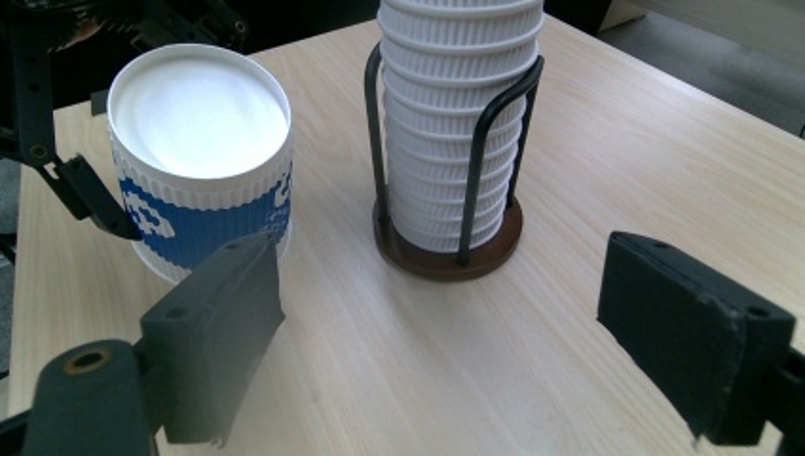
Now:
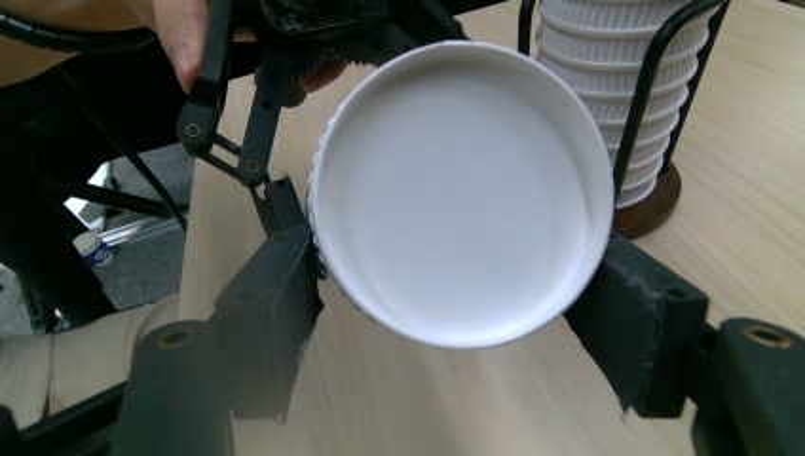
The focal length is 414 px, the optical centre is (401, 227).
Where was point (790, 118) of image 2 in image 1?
[601, 148]
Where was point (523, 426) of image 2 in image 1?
out of view
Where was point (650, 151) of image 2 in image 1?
[491, 199]
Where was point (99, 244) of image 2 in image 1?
out of view
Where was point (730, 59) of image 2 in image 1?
[557, 91]
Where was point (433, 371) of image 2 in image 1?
[312, 437]
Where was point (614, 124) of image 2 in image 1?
[457, 183]
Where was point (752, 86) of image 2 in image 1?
[574, 117]
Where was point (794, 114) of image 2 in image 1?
[603, 145]
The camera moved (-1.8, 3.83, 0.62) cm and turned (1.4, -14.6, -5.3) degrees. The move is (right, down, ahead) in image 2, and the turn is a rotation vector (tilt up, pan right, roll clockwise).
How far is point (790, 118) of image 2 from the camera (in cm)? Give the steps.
Match in image 1: (601, 148)
Lens distortion: small
With the camera's turn undone = (601, 148) rotated by (-1.4, 14.6, 5.3) degrees = (759, 173)
Disparity in y = 173 − 118 = 55 px
Pixels from centre = 173 − 227 = -54 px
Depth = (focal length × move down − pixels from centre × move ahead) / disparity = (414 × 3.83 − (-54) × 0.62) / 55 = (1585.62 − (-33.48)) / 55 = 1619.1 / 55 = 29.4 cm
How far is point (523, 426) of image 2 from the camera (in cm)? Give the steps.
Match in image 1: out of view, so can't triangulate
Depth ≈ 18.6 cm
